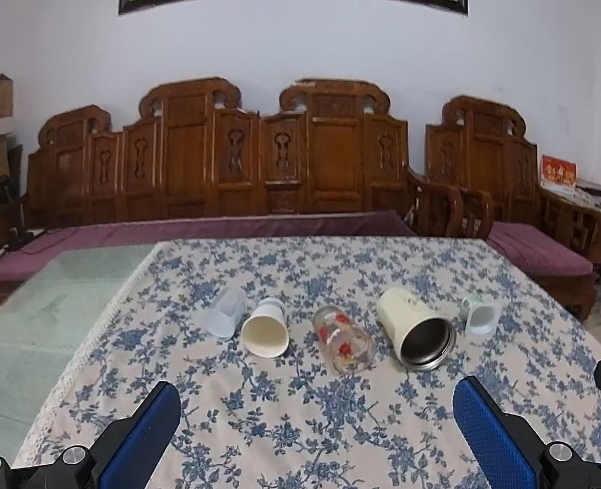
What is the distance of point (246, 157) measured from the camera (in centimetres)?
155.1

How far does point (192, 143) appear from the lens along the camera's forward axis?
1535 mm

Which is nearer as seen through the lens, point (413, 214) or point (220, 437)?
point (220, 437)

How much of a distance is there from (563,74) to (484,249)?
1.605 metres

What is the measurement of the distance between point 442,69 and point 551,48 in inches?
33.23

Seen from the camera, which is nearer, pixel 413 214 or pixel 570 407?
pixel 570 407

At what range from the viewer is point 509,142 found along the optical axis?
1.532 meters

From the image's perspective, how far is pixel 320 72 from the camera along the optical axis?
1498 mm

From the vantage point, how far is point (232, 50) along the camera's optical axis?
1.450m

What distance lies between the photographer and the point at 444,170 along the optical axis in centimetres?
157.8

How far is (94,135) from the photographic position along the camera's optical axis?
1504 millimetres

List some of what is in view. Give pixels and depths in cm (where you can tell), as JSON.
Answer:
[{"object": "clear plastic cup", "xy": [225, 318]}, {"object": "floral tablecloth", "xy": [308, 441], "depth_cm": 34.0}, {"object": "small pale green cup", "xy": [479, 315], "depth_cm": 51.5}, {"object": "cream steel-lined mug", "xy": [416, 328]}, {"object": "white paper cup", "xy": [265, 334], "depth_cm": 47.7}, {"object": "carved wooden bench", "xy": [220, 171], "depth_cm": 155.5}]

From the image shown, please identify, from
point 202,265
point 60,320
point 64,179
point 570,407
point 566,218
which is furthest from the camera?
point 64,179

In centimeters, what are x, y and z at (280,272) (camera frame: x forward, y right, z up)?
(75.3, -4.5, -6.2)

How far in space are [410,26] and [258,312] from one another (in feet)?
5.408

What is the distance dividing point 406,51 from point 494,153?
702 millimetres

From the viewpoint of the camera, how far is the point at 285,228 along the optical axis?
1.366 meters

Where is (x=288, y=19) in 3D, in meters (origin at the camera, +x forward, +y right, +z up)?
(1.401, -0.075, 1.115)
